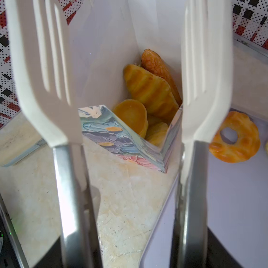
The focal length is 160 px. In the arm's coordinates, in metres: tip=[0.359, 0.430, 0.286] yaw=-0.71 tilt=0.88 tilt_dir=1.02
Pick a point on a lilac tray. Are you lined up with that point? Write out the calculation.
Lilac tray: pixel (248, 205)
Spot straight below the gripper: (156, 199)
Offset right in the image: about 0.172 m
Offset up in the image: about -0.009 m
Image right, in the arm's axes = (cos(yaw), sin(yaw)) = (cos(-0.71), sin(-0.71)) = (0.758, -0.652)
Image up, in the arm's axes = (-sin(yaw), cos(yaw)) = (0.652, 0.758)
Move = offset right * image right + offset up * image up = 0.172 * (0.758, -0.652) + (-0.009) * (0.652, 0.758) = (0.125, -0.119) m
Target = tip + move = (0.359, 0.430) + (0.125, -0.119) = (0.484, 0.311) m
Distance to move = sqrt(0.125^2 + (-0.119)^2) = 0.173 m
Lined up (within 0.02 m)? 0.173 >= 0.02, so no
